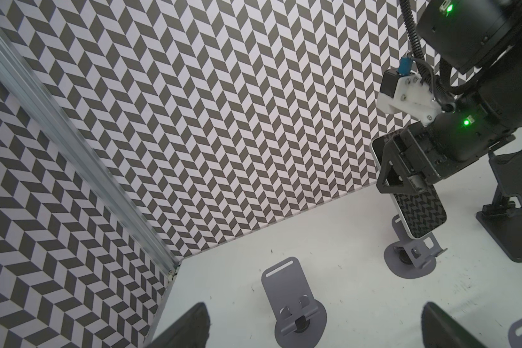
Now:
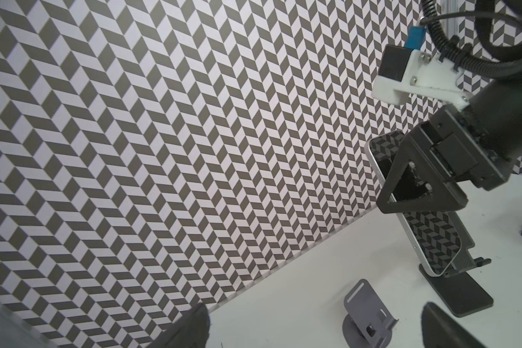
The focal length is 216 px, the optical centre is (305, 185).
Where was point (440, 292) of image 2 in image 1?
[497, 236]
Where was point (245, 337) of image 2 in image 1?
[289, 246]
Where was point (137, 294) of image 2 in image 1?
[205, 196]
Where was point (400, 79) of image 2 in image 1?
moved
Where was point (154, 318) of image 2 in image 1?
[215, 221]
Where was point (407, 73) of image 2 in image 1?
moved
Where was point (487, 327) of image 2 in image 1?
out of view
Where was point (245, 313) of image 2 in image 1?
[290, 230]
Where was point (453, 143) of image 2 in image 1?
moved
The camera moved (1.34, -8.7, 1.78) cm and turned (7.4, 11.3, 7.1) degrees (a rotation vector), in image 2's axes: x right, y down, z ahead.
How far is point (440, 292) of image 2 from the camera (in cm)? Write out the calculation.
Same point in image 1: (497, 236)
Lens distortion: small, but non-square pixels can throw off triangulation
Depth by eye ≈ 38.6 cm
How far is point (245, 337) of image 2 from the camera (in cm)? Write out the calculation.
Same point in image 1: (289, 246)
Lens distortion: small, but non-square pixels can throw off triangulation
Depth by eye ≈ 43.2 cm
